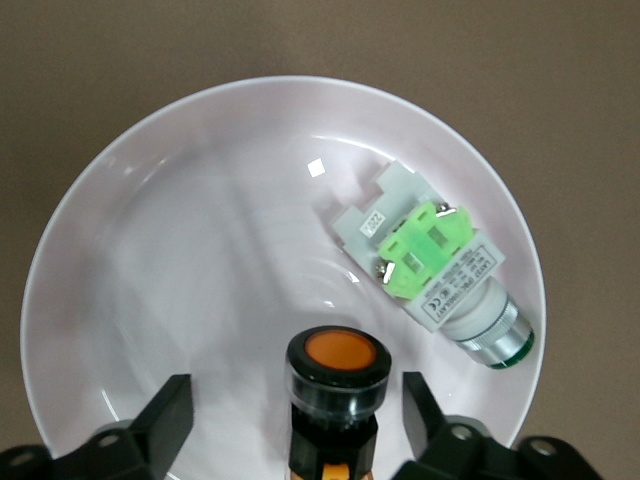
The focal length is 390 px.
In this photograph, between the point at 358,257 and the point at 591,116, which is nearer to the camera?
the point at 358,257

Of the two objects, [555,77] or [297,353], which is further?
[555,77]

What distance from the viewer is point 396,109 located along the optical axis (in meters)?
0.130

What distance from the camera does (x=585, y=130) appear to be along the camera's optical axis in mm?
158

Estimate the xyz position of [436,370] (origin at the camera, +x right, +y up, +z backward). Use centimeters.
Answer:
(4.7, -5.3, -15.9)

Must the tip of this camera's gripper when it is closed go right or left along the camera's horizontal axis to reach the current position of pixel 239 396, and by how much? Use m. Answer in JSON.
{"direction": "left", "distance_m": 0.022}

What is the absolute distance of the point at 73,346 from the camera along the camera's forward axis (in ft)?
0.449

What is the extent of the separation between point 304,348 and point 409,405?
0.044 metres

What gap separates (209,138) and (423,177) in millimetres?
77

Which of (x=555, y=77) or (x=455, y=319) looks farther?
(x=555, y=77)

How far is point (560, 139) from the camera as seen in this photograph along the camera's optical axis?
15.7 centimetres

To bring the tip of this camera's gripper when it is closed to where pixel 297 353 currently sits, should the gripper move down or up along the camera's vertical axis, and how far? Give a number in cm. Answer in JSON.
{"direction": "up", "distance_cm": 2.3}

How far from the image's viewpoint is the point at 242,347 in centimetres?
15.0

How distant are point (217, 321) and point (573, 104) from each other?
16.6cm

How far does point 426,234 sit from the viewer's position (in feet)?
0.411

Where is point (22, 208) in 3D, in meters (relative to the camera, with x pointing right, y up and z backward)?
(-0.107, 0.012, -0.136)

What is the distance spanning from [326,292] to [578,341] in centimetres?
11.6

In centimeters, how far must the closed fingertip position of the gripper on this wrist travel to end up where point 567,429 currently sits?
12.6

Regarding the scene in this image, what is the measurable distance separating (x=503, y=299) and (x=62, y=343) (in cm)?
15.5

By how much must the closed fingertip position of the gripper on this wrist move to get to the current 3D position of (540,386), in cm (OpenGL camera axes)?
(10.8, -0.5, -0.7)

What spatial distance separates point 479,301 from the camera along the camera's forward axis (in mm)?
132

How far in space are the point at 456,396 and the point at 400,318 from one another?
4.1cm

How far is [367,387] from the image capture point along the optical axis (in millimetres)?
116

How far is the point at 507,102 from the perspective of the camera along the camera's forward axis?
0.152 metres

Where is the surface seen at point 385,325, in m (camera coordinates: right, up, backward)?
(0.025, -0.034, -0.155)
